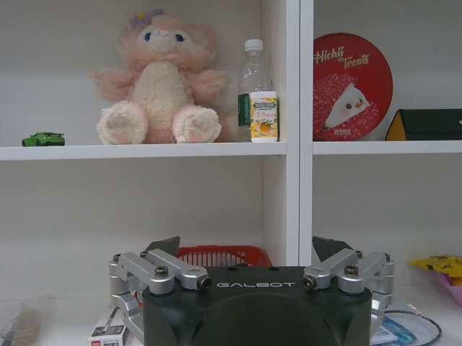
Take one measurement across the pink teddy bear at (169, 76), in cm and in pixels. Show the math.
Actual span ≈ 23.8 cm
Opposite edges: (92, 78), (225, 75)
Span in the image = √((225 - 92)² + (78 - 75)²) = 133 px
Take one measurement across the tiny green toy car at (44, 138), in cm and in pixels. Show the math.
Actual span ≈ 7.1 cm
Opposite edges: (22, 140), (64, 138)
Span in the image = √((64 - 22)² + (140 - 138)²) = 42 px
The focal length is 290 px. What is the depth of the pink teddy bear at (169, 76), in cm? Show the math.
Distance from the camera = focal length · actual span / span in the image = 290 · 23.8 / 133 = 51.9 cm
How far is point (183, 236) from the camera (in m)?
0.651
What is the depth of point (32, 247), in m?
0.638
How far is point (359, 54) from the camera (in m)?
0.555
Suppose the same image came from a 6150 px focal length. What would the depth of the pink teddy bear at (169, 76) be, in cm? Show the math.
Distance from the camera = focal length · actual span / span in the image = 6150 · 23.8 / 133 = 1100.5 cm
